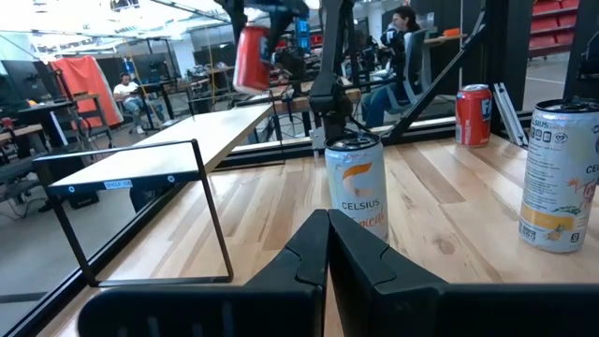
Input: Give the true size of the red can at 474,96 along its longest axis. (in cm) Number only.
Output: 13.0
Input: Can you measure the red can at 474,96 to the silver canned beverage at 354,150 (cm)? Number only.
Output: 48.0
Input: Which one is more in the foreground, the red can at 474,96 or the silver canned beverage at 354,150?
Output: silver canned beverage
